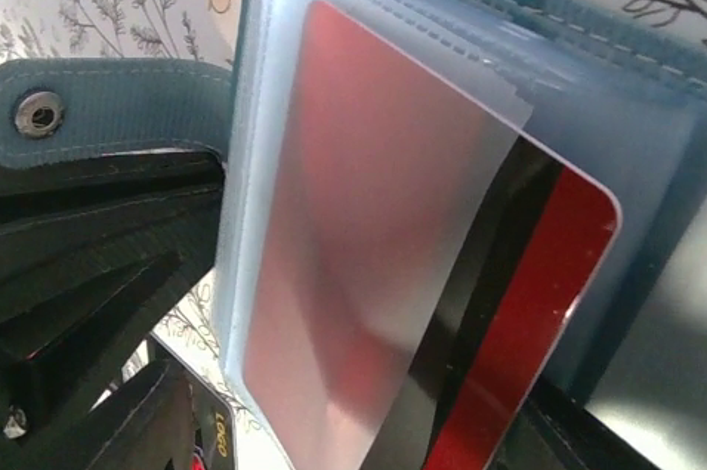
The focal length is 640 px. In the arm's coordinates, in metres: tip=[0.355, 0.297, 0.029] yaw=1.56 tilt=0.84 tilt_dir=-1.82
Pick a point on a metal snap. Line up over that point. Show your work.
Metal snap: at (39, 113)
Spot straight below the gripper: (364, 381)
Error right in the picture ≈ -0.062 m
Error up in the picture ≈ 0.037 m
Picture right, in the arm's axes = (cos(yaw), sin(yaw)) = (cos(1.56), sin(1.56)) = (0.011, 1.000)
Picture up, in the arm's axes = (-sin(yaw), cos(yaw)) = (-1.000, 0.011)
Move = error right × picture right + error up × picture up = -0.062 × (0.011, 1.000) + 0.037 × (-1.000, 0.011) = (-0.038, -0.062) m
Target = tip + move = (0.355, 0.297) + (-0.038, -0.062) = (0.317, 0.235) m
Length of the move = √((-0.038)² + (-0.062)²) = 0.073 m
Lined up already (within 0.02 m)? 0.073 ≥ 0.02, so no
